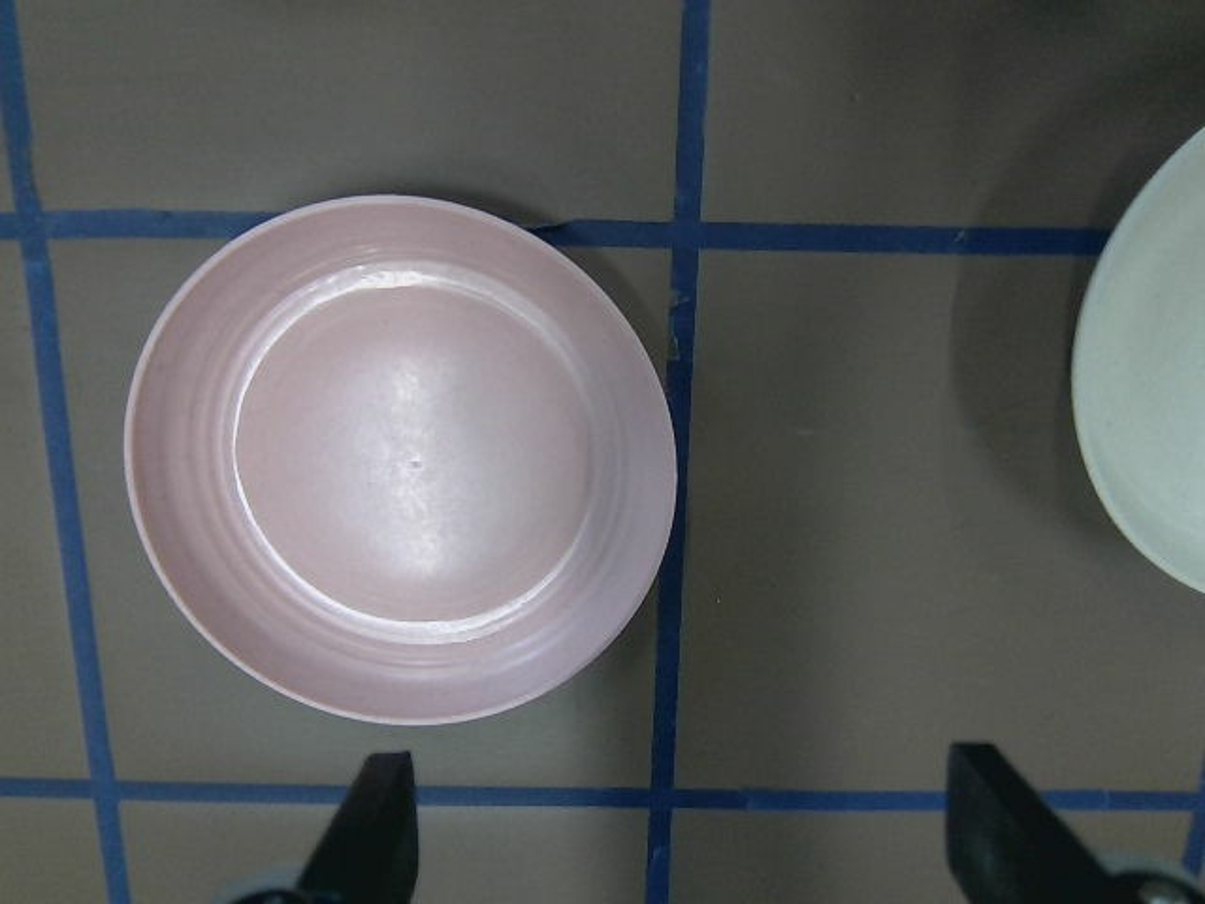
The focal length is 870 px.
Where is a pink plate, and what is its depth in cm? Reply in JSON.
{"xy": [400, 437], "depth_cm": 34.3}
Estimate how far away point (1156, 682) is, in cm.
37.4
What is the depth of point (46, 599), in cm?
36.2
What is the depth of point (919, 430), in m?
0.344
